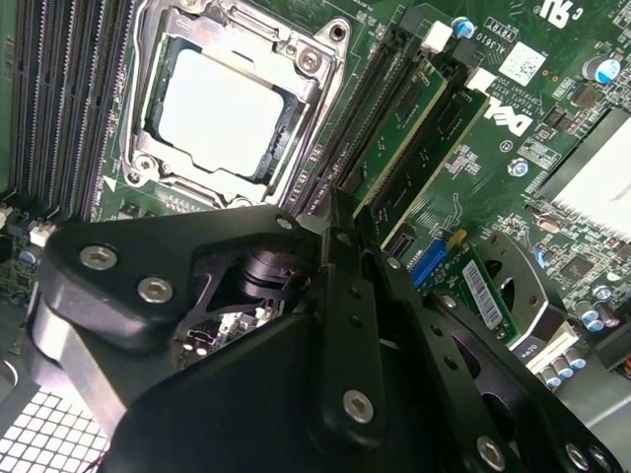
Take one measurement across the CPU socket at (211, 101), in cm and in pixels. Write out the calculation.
True span: about 7.8 cm
Opposite edges: (132, 88), (325, 120)
Span in the image = sqrt((325 - 132)^2 + (120 - 88)^2) = 196 px
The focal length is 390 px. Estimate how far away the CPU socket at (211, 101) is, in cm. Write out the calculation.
Distance = focal length * true span / span in the image = 390 * 7.8 / 196 = 15.5 cm
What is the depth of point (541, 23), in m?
0.137
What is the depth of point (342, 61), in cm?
14.6
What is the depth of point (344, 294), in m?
0.091
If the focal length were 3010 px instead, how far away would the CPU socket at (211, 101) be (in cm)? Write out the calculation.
Distance = focal length * true span / span in the image = 3010 * 7.8 / 196 = 119.8 cm
